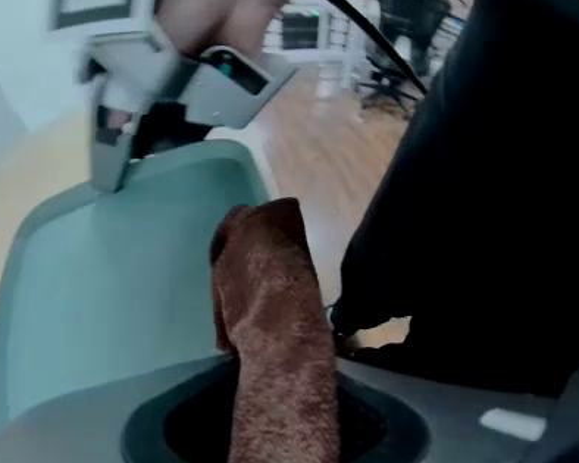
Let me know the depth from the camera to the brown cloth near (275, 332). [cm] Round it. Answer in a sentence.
I'd say 8 cm.
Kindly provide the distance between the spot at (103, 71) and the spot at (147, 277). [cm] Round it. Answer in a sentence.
My estimate is 13 cm.
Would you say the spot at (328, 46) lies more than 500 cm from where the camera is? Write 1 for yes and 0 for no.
0
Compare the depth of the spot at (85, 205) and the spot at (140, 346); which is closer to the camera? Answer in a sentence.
The spot at (140, 346) is nearer.
